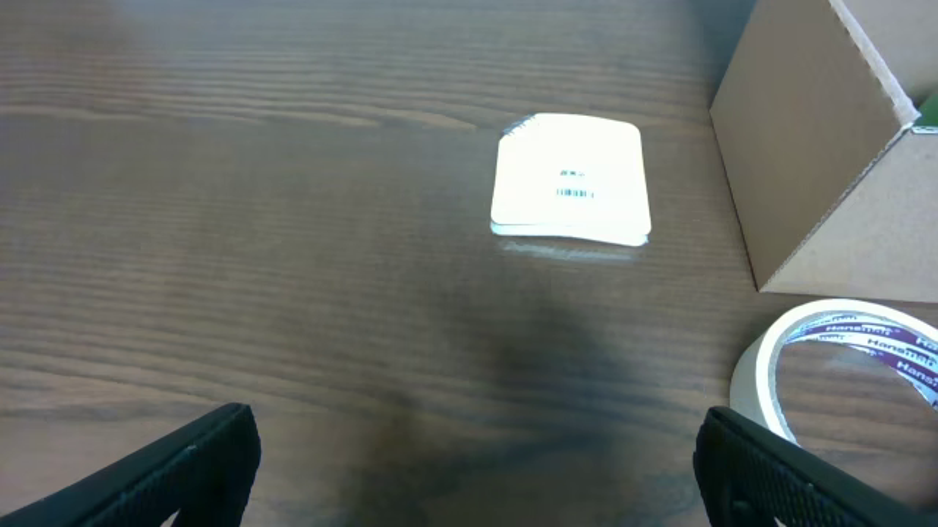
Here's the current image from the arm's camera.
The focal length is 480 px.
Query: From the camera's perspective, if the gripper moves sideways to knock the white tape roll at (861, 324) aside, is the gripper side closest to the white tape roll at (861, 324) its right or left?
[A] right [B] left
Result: A
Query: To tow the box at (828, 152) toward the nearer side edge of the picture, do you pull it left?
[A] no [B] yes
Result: A
